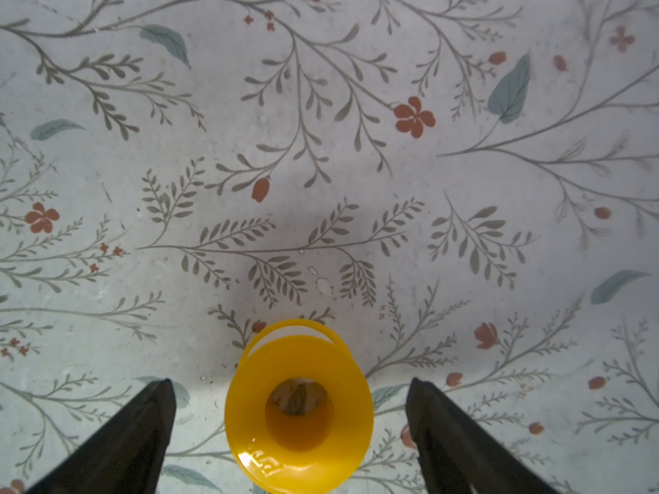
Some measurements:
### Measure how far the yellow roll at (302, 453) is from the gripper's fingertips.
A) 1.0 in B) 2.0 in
A

